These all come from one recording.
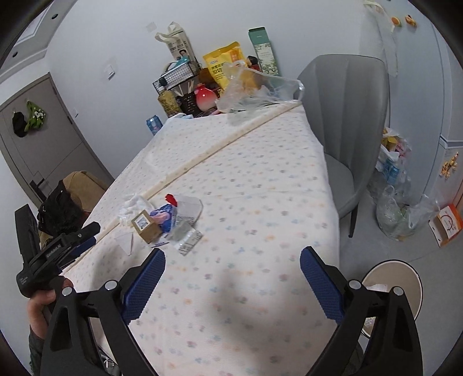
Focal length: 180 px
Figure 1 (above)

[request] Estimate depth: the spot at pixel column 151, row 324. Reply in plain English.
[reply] Somewhere near 16.7 centimetres.
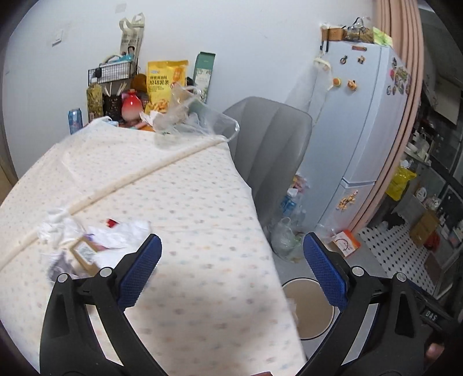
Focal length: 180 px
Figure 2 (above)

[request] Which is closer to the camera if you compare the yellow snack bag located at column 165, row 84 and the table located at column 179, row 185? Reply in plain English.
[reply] The table sits closer.
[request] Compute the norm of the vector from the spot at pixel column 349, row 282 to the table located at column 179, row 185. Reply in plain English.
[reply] Roughly 34.5 centimetres.
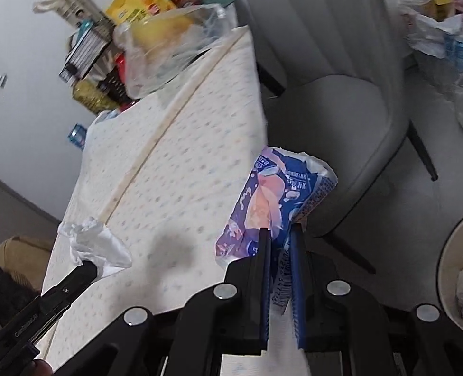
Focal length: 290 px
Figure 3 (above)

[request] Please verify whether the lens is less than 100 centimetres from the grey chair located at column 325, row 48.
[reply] Yes
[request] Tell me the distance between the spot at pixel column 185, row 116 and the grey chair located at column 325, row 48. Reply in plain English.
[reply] About 46.0 centimetres, straight-line.
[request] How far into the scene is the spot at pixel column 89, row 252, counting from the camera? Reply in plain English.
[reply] About 23.2 centimetres.
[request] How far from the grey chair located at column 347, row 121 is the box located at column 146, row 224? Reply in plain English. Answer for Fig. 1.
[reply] Close to 71.7 centimetres.
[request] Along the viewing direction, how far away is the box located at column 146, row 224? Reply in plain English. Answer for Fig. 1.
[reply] 23.9 centimetres from the camera.
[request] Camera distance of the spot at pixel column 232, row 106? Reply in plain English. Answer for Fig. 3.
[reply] Approximately 38.2 centimetres.
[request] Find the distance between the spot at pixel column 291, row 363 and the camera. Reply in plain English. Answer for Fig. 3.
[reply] Looks like 18.2 centimetres.
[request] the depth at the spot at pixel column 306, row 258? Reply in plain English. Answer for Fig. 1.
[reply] Its depth is about 10.4 centimetres.
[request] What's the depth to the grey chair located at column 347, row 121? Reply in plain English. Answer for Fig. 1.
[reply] Around 52.6 centimetres.
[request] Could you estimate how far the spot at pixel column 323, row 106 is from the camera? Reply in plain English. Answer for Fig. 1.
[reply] About 60.8 centimetres from the camera.
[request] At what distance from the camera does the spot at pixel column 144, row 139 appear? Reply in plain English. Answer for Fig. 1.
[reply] Somewhere near 126.8 centimetres.
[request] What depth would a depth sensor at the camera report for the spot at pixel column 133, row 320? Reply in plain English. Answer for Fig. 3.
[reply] Close to 6.9 centimetres.
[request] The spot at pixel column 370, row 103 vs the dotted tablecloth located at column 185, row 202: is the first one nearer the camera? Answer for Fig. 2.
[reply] No
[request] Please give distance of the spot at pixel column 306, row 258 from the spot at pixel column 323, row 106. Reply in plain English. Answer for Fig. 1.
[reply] Approximately 74.4 centimetres.
